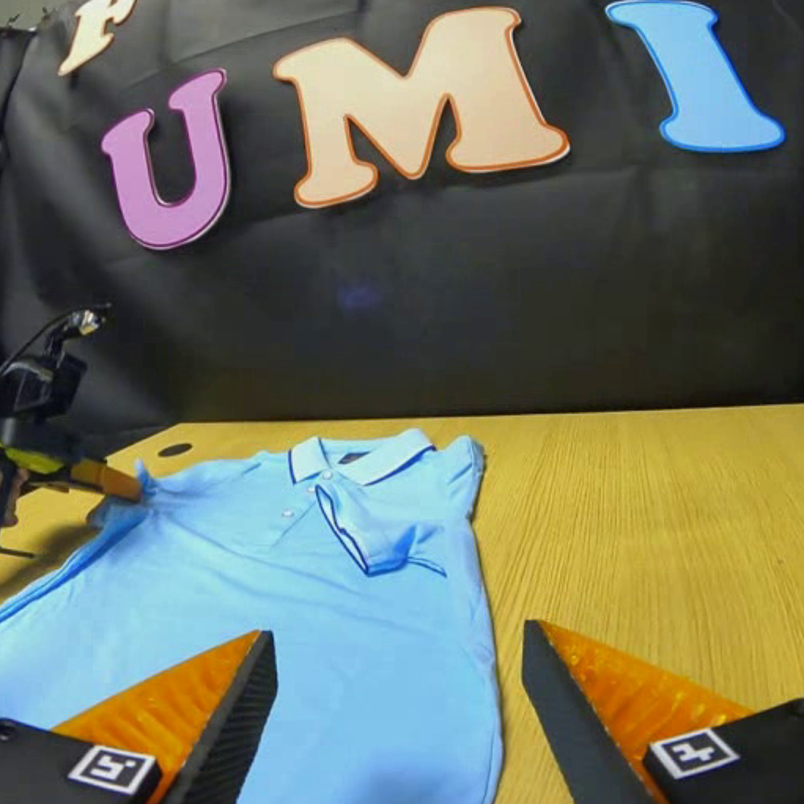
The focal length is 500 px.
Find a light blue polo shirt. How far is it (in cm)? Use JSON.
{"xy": [307, 542], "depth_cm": 39.9}
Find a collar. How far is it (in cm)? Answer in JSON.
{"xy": [405, 447], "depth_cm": 55.5}
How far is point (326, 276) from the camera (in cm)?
65.3
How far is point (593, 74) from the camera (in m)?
0.435
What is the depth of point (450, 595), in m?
0.302
